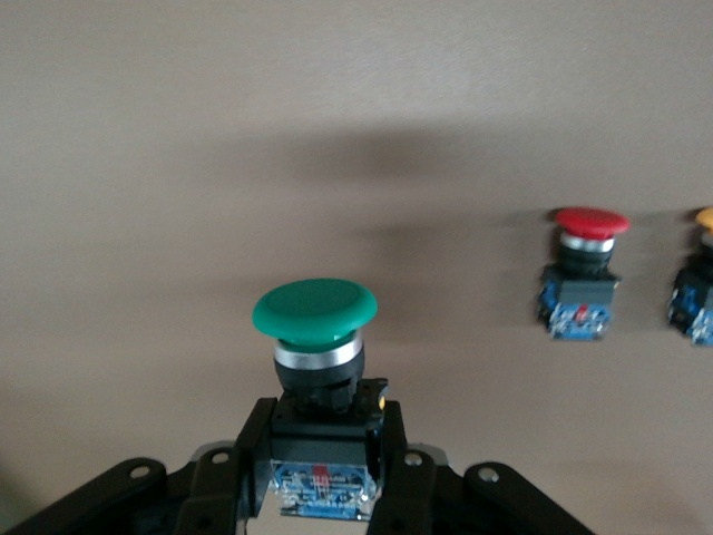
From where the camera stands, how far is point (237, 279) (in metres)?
0.304

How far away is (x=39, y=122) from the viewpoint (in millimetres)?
279

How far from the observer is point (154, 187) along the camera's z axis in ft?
0.941

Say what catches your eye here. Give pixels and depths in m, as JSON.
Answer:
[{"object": "red-capped button", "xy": [585, 262], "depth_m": 0.252}]

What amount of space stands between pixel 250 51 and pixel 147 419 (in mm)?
292

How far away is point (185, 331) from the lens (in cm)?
32.1

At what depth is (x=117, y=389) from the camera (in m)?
0.344

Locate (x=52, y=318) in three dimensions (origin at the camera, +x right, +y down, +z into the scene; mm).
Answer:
(-235, 38, 327)

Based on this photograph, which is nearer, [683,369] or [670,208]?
[670,208]

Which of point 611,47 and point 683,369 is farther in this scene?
point 683,369

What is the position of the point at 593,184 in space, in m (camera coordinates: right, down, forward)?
(0.144, -0.052, 0.263)

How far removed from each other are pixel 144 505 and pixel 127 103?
25.1 centimetres

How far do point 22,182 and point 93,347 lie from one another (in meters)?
0.129

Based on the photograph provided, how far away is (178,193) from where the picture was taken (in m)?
0.287

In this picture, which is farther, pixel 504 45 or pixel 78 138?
pixel 78 138

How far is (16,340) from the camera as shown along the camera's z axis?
0.337 metres

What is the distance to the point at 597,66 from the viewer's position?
0.792 feet

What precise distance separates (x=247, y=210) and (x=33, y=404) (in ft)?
0.849
